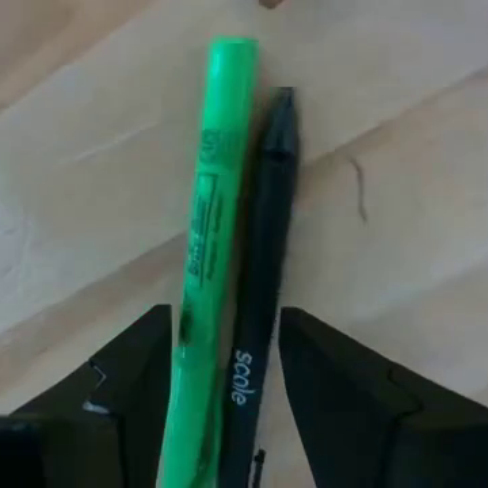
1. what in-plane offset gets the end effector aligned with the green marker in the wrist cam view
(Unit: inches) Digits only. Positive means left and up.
(+0, -1)
